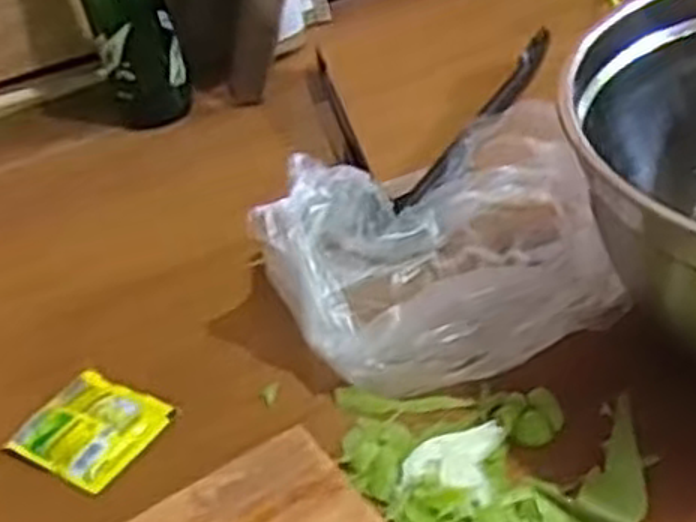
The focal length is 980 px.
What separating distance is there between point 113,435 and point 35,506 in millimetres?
56

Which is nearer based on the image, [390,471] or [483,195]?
[390,471]

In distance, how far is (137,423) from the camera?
59.3 centimetres

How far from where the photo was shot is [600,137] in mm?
559

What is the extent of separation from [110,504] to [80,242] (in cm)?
28.7

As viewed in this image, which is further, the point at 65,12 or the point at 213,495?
the point at 65,12

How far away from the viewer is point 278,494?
1.657 ft

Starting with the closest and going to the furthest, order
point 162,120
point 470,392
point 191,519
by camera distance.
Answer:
point 191,519 < point 470,392 < point 162,120

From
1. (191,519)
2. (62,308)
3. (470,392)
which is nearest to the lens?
(191,519)

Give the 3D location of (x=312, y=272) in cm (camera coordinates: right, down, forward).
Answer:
(-2.0, 0.7, 59.3)

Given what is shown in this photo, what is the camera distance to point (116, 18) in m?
0.838

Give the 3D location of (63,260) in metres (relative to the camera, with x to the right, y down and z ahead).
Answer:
(-0.210, 0.000, 0.770)

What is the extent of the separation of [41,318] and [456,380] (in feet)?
1.039

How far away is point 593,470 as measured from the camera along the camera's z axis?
506 mm

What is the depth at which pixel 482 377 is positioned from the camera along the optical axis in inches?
22.35

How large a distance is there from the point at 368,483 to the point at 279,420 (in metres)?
0.077

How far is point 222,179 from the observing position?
0.816 meters

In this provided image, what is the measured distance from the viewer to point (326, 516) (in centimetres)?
49.0

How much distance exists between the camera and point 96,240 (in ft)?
2.567

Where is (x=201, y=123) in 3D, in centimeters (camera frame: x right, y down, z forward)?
(-12.6, -12.0, 89.1)

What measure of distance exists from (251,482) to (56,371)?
20.8 cm

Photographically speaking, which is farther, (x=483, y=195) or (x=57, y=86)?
(x=57, y=86)

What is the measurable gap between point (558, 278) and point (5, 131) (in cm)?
58.4
